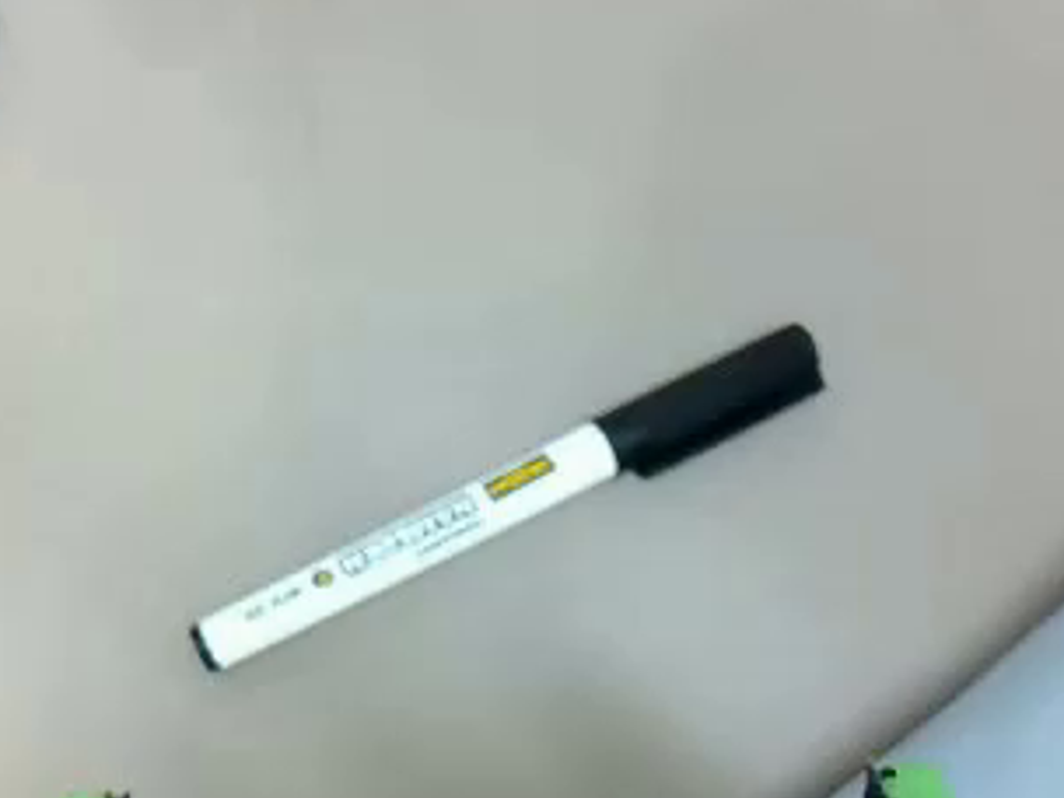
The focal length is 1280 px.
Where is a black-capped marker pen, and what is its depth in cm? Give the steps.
Location: (754, 383)
Endpoints: (205, 656), (812, 353)
Size in the image = √((812 - 205)² + (656 - 353)²) = 678 px
Real size ≈ 13.6 cm
Depth = focal length × real size / size in the image = 1280 × 13.6 / 678 = 25.7 cm
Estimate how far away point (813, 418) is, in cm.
26.4
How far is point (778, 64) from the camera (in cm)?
27.1
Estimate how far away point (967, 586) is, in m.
0.265
